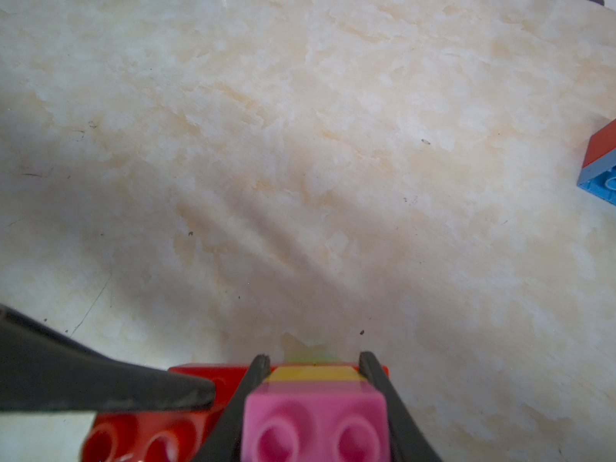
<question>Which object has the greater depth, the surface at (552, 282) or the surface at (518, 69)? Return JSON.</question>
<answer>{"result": "surface at (518, 69)"}</answer>
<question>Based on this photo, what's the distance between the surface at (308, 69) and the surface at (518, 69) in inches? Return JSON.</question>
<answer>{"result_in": 8.4}</answer>
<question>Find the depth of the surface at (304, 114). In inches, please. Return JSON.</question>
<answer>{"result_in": 9.3}</answer>
